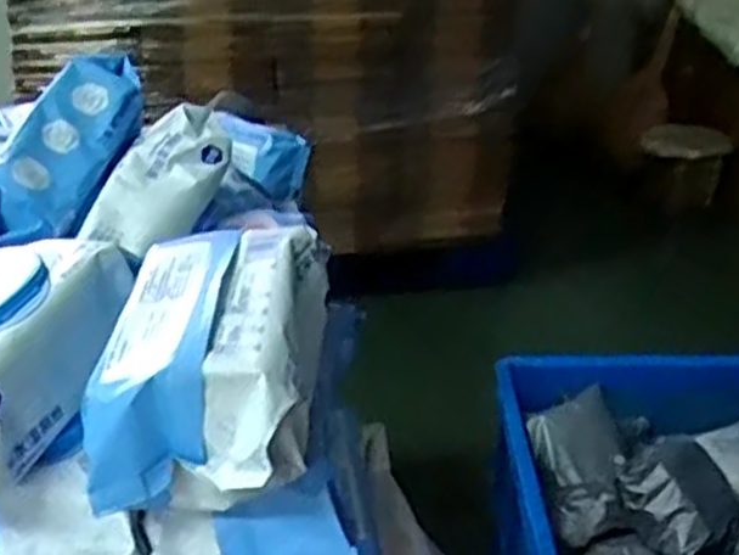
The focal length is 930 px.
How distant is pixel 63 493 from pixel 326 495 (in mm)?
135

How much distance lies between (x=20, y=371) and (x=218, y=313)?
0.102 m

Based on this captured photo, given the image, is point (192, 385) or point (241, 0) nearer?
point (192, 385)

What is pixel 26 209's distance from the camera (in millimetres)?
627

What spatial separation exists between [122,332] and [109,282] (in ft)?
0.213

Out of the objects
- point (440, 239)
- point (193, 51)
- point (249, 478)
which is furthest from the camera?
point (440, 239)

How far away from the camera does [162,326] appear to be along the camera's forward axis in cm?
47.2

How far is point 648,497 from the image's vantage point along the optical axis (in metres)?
1.058

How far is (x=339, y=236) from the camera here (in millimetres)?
2160

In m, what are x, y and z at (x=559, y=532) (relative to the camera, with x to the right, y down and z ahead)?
(0.230, 0.308, 1.139)

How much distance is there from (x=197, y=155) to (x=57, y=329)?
24.0cm

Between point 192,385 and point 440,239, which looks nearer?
point 192,385

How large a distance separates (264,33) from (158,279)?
1.407 meters

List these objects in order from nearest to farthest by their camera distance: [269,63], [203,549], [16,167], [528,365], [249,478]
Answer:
[249,478], [203,549], [16,167], [528,365], [269,63]

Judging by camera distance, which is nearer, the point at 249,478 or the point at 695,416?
the point at 249,478

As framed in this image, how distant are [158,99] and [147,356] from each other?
1.410 metres

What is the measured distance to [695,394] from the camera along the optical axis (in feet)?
4.427

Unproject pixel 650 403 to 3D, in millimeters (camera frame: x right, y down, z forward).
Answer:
(418, 187, 1406)

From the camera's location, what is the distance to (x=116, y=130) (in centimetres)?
67.7

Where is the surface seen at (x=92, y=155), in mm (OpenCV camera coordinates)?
(-199, -88, 663)

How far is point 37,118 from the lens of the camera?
658 millimetres

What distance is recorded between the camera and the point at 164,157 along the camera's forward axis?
0.680m

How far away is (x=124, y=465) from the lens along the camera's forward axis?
0.430 metres
